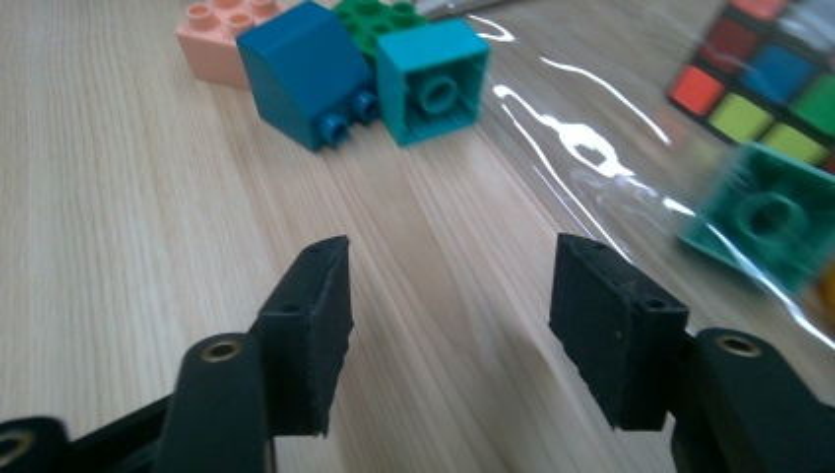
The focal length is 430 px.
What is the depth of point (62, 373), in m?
0.104
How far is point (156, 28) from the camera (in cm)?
18.4
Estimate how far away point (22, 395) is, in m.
0.101
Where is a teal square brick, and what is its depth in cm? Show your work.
Position in the image: (430, 56)
Edges: (379, 93), (482, 69)
Size in the image = √((482 - 379)² + (93 - 69)²) = 106 px
Actual size ≈ 3.5 cm
Depth = focal length × actual size / size in the image = 430 × 3.5 / 106 = 14.2 cm
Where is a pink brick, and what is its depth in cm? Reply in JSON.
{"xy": [209, 22], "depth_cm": 15.2}
